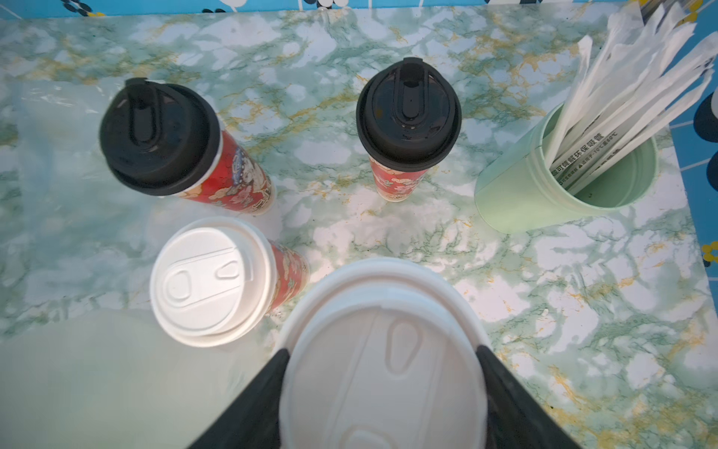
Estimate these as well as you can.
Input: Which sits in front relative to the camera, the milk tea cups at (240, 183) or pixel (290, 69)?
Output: milk tea cups at (240, 183)
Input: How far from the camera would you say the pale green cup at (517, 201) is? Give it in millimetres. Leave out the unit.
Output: 284
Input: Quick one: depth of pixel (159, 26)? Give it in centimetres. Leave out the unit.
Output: 42.0
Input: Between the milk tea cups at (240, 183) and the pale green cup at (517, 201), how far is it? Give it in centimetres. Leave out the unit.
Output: 30.5
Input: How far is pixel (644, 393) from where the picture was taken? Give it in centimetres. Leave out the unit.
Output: 33.6
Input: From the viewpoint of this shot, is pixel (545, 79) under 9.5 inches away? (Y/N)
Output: N
